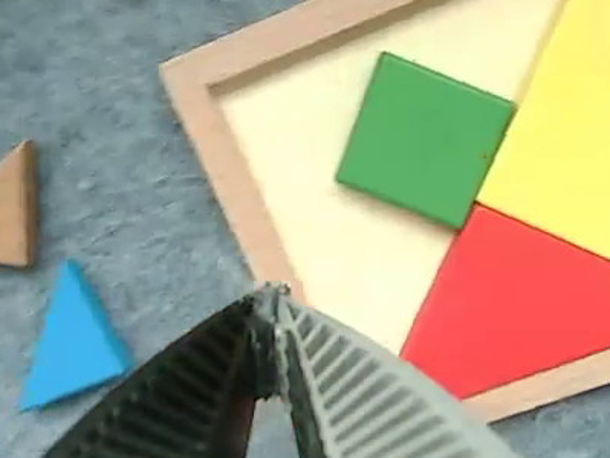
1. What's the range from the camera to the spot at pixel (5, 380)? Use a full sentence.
Along the camera's viewing axis, the spot at pixel (5, 380) is 0.206 metres out.
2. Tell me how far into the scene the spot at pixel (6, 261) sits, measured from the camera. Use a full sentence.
The camera's distance to the spot at pixel (6, 261) comes out to 0.188 metres.
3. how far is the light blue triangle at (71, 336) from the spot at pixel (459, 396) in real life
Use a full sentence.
The distance from the spot at pixel (459, 396) to the light blue triangle at (71, 336) is 0.107 metres.
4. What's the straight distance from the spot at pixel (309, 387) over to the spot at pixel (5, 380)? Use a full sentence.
The spot at pixel (5, 380) lies at a distance from the spot at pixel (309, 387) of about 0.137 metres.
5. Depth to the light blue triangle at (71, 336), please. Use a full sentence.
The light blue triangle at (71, 336) is at a depth of 0.192 metres.
